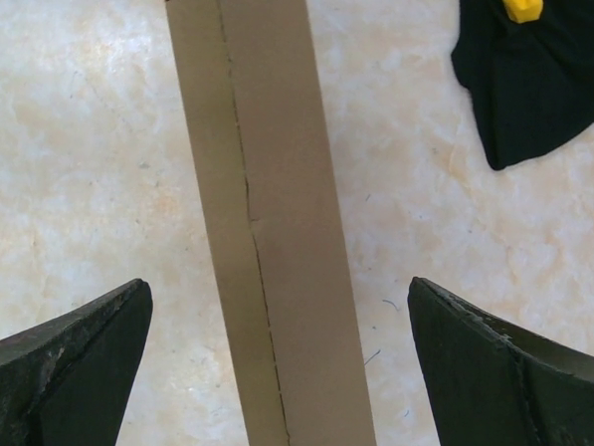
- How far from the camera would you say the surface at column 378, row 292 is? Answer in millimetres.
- 410 millimetres.
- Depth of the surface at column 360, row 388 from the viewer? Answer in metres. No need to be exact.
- 0.20 metres.
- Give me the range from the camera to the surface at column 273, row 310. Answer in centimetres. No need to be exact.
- 18 centimetres.
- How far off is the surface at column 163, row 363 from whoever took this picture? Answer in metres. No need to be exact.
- 0.37 metres.
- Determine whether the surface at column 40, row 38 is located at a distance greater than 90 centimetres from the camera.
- No.
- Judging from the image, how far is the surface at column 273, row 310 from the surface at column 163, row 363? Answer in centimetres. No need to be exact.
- 23 centimetres.
